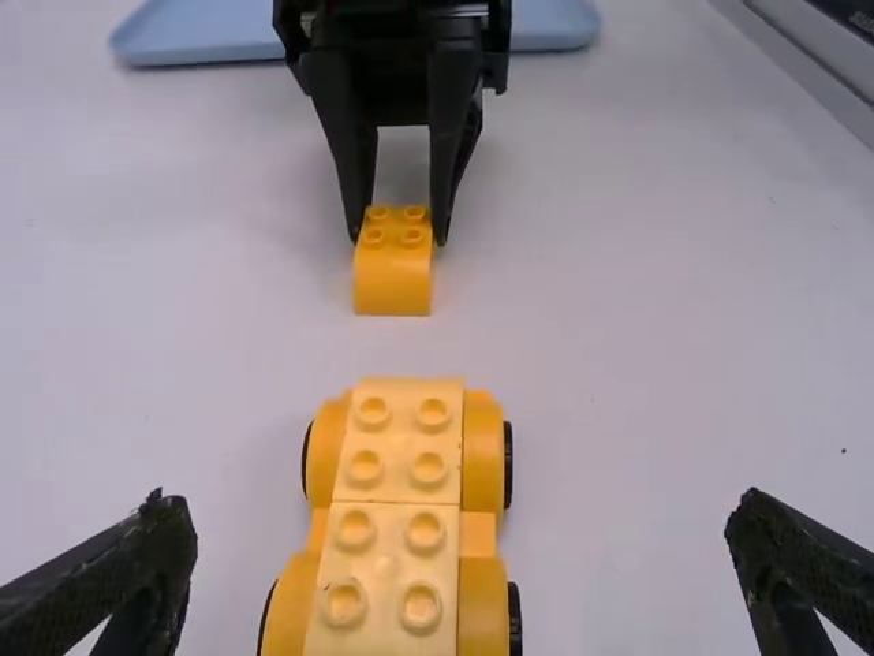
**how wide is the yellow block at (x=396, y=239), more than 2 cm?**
yes

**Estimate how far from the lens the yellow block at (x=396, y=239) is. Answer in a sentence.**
Along the camera's viewing axis, the yellow block at (x=396, y=239) is 22.3 cm out.

